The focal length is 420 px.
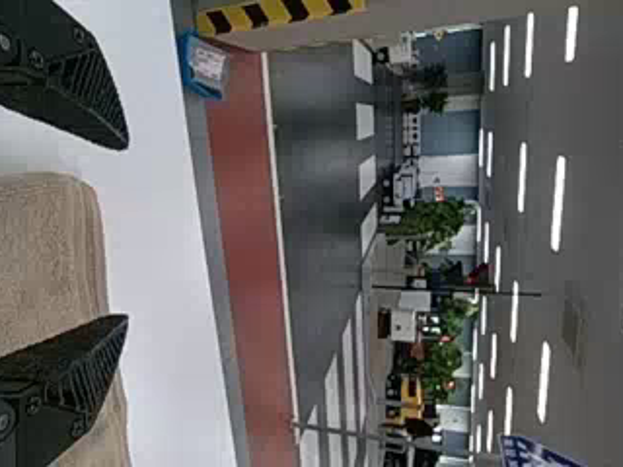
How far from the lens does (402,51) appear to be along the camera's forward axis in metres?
8.285

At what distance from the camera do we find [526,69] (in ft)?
24.973

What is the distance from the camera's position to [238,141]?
252.0 centimetres

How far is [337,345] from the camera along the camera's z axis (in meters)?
5.035

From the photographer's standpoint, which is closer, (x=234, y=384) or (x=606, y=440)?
(x=234, y=384)

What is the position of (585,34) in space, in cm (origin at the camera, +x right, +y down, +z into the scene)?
(306.5, -224.6, 489.3)

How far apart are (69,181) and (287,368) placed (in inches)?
128.90

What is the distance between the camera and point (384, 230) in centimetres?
871.5

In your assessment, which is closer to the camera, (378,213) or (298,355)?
(298,355)

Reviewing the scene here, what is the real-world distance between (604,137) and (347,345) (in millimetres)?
3666

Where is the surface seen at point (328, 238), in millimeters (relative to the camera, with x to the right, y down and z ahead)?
(174, 54, 4674)

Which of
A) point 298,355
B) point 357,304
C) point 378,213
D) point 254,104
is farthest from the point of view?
point 378,213

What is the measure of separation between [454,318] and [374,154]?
22.850 feet

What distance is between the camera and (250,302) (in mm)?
2680

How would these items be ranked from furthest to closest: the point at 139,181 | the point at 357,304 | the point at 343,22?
the point at 357,304, the point at 343,22, the point at 139,181

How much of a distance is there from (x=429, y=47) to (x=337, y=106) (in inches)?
387.42

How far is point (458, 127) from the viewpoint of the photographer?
1406.0 centimetres

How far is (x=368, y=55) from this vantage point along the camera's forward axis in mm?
7624

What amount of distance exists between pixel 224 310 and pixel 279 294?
3.020 ft

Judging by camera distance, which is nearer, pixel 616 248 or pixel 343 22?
pixel 343 22

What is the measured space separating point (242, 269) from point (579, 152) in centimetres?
446.5

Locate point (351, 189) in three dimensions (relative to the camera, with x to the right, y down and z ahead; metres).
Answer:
(0.543, -0.608, 5.914)

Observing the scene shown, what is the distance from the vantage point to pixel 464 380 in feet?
42.918
